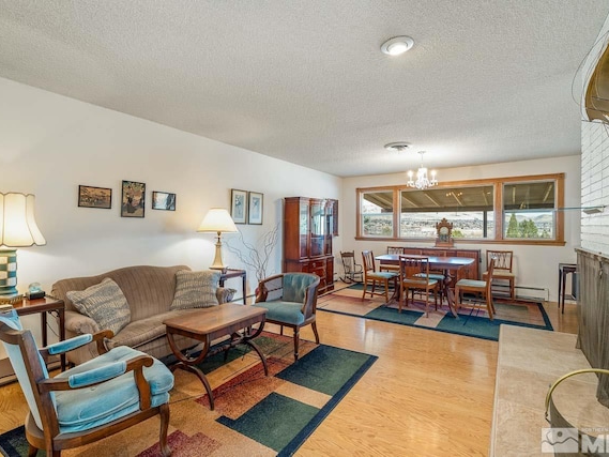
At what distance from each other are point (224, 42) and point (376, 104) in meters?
1.61

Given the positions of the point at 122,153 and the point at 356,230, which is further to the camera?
the point at 356,230

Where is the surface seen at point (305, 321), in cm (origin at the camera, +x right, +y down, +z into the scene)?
(1, 95, 320)

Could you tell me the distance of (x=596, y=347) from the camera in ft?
7.38

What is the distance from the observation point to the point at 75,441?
1.48m

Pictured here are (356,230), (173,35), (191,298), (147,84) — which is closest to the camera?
(173,35)

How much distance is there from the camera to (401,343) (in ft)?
11.6

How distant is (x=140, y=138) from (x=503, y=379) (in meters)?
4.23

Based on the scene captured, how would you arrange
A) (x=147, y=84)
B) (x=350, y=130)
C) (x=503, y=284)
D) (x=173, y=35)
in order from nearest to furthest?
(x=173, y=35)
(x=147, y=84)
(x=350, y=130)
(x=503, y=284)

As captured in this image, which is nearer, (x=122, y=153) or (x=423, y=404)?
(x=423, y=404)

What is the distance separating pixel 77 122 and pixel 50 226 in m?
1.03

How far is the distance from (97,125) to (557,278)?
281 inches

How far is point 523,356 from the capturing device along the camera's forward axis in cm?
291

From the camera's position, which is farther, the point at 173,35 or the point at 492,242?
the point at 492,242

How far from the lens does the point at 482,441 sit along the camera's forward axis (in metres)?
1.90

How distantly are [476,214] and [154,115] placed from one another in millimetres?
5935

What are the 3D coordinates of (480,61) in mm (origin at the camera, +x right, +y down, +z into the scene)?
(1292, -1227, 2308)

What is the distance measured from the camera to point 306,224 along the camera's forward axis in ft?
18.8

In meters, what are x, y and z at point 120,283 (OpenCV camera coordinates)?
(-1.80, 0.53, 3.05)

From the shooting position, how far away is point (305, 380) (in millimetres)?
2668

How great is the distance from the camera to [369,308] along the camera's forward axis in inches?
196

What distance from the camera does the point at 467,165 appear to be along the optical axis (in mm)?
6114

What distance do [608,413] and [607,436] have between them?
106cm
